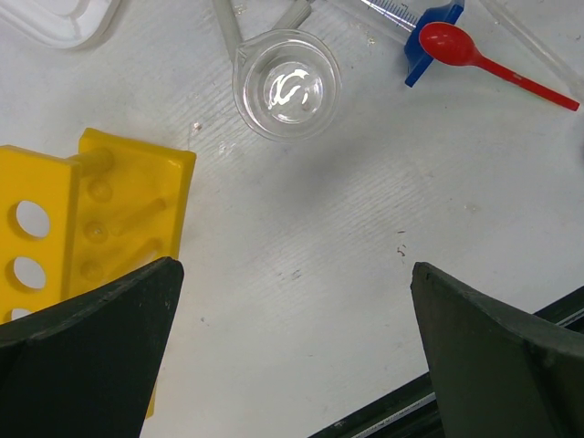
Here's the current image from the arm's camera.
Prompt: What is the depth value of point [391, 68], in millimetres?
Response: 267 mm

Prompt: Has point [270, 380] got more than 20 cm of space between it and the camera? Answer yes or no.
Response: Yes

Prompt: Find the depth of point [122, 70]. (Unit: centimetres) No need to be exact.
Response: 27 cm

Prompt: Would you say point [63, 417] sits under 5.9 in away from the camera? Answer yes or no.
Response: Yes

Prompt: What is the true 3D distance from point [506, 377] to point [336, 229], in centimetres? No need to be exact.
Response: 23 cm

